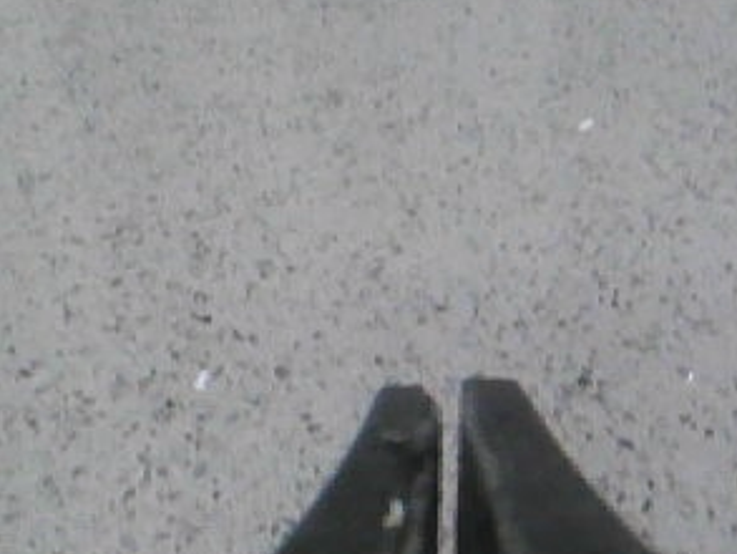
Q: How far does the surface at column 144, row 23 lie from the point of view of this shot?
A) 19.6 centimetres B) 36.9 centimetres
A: B) 36.9 centimetres
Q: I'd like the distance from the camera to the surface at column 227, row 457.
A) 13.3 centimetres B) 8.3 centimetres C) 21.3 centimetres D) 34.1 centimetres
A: C) 21.3 centimetres
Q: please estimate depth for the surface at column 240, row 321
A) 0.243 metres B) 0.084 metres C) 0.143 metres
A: A) 0.243 metres
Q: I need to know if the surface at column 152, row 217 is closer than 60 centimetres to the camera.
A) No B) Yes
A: B) Yes
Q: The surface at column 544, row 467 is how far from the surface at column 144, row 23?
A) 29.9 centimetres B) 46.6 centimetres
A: A) 29.9 centimetres
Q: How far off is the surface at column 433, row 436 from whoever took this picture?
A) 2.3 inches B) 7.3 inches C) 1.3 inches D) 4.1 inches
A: D) 4.1 inches
